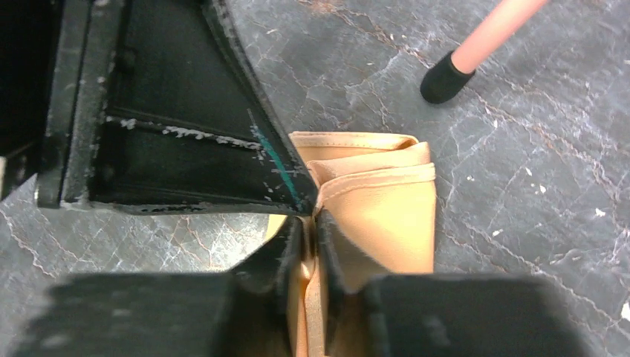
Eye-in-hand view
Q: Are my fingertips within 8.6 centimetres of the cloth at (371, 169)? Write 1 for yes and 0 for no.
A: 1
